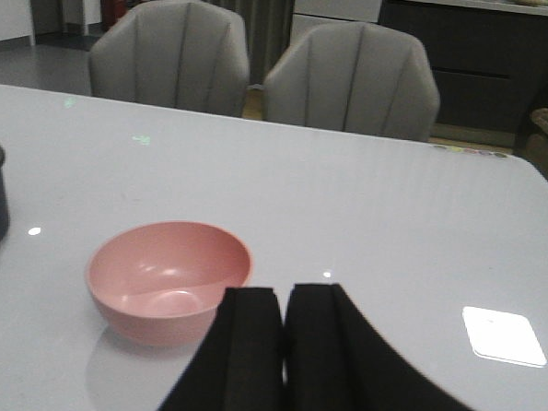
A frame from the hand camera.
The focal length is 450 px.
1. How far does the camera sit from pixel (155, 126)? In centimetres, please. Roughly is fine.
About 84 cm.
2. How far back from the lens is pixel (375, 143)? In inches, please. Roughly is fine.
About 34 in.
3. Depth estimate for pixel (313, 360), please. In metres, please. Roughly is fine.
About 0.08 m.
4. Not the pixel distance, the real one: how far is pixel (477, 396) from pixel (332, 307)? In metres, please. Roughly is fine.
About 0.33 m.
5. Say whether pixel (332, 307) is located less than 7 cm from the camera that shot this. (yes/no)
No.
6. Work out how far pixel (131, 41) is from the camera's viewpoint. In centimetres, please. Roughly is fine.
About 134 cm.
